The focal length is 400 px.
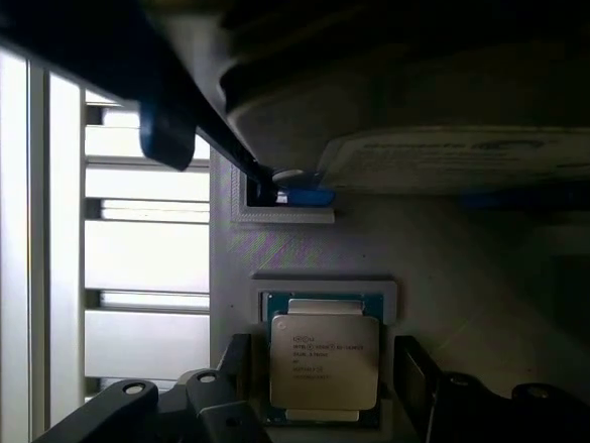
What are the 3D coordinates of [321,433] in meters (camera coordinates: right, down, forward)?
(0.010, 0.085, 0.157)

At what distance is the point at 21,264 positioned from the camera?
16.9 cm

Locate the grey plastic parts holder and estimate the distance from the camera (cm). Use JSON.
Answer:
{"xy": [301, 245], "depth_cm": 16.4}

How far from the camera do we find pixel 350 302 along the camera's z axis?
6.09 inches

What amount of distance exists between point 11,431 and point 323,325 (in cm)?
14.9

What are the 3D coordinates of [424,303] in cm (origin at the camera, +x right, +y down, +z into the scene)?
(5.4, 3.4, 16.6)

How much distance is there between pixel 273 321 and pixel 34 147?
4.98 inches

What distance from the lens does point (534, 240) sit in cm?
16.4

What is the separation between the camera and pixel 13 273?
0.555ft

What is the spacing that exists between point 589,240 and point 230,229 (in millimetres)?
148

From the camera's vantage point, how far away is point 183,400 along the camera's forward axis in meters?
0.096

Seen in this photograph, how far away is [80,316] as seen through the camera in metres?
0.173

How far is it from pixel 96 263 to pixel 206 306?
0.169 feet

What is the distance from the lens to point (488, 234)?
0.539ft

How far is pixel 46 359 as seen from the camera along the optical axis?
0.174 metres
